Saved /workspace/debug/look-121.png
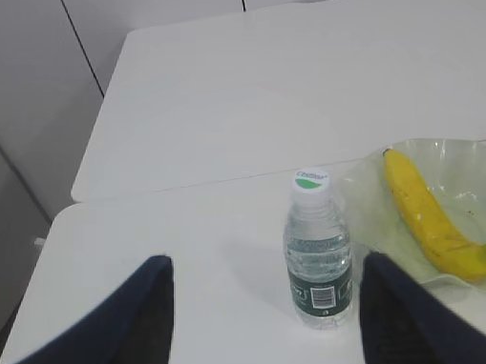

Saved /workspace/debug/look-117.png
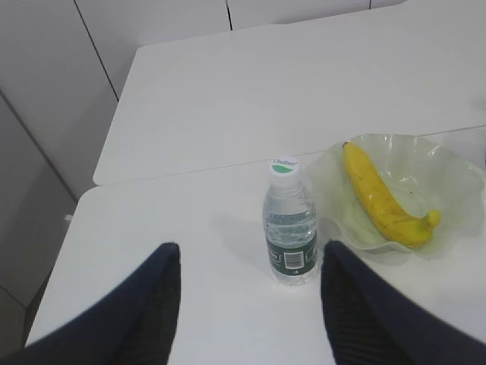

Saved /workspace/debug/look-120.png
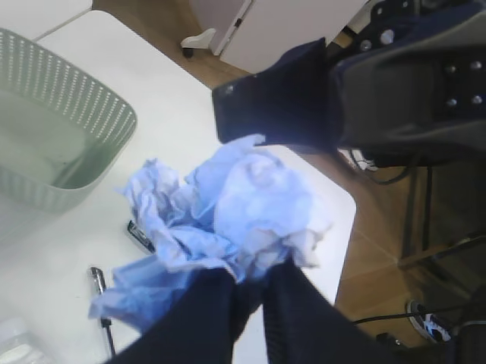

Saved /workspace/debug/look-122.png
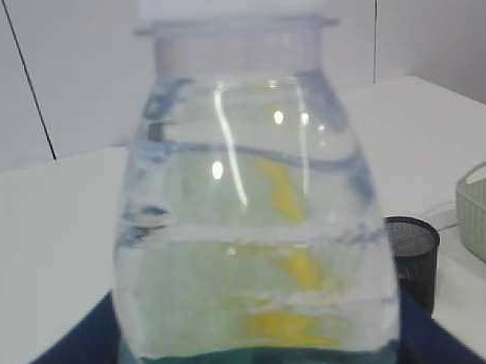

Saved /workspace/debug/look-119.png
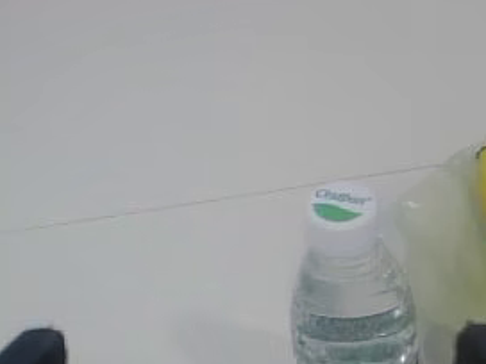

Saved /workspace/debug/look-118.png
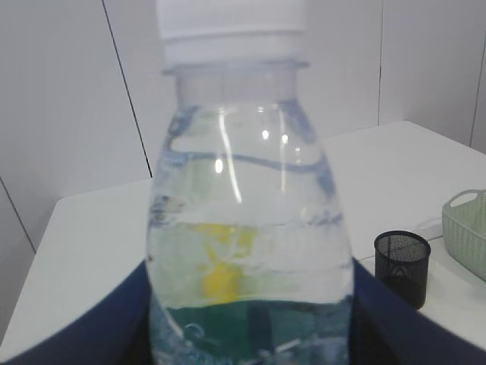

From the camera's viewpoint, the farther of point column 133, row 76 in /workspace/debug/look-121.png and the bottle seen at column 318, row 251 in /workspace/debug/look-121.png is point column 133, row 76 in /workspace/debug/look-121.png.
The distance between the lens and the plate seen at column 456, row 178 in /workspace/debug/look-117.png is 49 cm.
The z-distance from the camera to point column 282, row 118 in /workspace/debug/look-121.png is 72 cm.
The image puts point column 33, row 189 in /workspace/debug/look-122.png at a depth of 103 cm.
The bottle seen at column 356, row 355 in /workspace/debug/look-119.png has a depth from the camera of 39 cm.
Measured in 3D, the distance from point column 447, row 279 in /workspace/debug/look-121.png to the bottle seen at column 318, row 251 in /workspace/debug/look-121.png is 13 cm.
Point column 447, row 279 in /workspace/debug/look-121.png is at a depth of 42 cm.
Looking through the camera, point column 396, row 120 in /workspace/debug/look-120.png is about 14 cm away.
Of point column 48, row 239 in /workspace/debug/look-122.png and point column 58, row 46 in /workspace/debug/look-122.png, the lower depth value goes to point column 48, row 239 in /workspace/debug/look-122.png.
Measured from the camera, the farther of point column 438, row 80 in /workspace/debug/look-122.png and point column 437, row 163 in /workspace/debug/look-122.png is point column 438, row 80 in /workspace/debug/look-122.png.
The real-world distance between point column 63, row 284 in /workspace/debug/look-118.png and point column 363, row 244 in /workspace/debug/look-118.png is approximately 63 cm.
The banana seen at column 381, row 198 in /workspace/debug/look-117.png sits 49 cm from the camera.
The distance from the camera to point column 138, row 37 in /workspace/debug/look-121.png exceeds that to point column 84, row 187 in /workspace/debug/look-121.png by 35 cm.
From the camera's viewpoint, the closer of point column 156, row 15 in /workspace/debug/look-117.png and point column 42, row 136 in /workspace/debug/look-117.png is point column 156, row 15 in /workspace/debug/look-117.png.
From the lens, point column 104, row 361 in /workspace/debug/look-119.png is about 54 cm away.
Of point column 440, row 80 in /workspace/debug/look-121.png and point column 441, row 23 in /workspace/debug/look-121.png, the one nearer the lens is point column 440, row 80 in /workspace/debug/look-121.png.
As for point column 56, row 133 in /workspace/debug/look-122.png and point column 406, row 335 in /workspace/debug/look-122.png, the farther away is point column 56, row 133 in /workspace/debug/look-122.png.
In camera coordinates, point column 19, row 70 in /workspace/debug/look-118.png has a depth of 94 cm.
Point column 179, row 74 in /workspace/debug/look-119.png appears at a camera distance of 77 cm.
